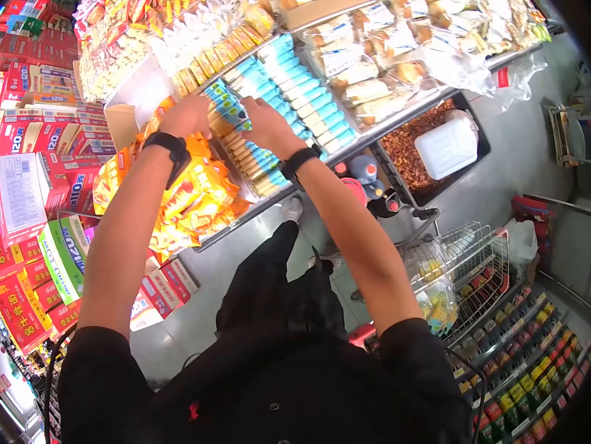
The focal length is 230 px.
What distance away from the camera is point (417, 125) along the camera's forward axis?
0.899m

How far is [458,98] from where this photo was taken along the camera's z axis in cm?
83.3

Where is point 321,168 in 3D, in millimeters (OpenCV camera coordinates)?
(36, -73, 305)

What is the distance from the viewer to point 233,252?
1.591 meters

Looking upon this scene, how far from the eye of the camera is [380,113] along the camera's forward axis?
478 mm

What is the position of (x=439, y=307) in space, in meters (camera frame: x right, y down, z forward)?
(0.578, 0.336, 0.732)

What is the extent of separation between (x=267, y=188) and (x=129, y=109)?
682mm

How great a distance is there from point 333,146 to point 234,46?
342 millimetres

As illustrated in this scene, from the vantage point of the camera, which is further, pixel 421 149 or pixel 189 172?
pixel 421 149

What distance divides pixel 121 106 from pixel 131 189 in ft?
2.404

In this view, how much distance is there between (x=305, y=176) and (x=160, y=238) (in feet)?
1.197

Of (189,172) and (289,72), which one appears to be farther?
(289,72)

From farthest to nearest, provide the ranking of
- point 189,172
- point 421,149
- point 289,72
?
1. point 421,149
2. point 289,72
3. point 189,172

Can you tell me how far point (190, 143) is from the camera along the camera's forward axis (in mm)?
342

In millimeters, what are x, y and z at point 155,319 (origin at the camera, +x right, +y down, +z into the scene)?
(-841, 599, 1105)

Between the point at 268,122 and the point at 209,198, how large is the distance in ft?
0.599

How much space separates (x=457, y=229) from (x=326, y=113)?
928 mm

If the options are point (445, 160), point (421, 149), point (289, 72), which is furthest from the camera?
point (421, 149)

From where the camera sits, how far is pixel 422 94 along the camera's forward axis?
0.539 metres

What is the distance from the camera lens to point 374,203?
43.63 inches

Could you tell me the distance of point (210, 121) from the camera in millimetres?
465

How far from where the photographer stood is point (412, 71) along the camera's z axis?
16.34 inches
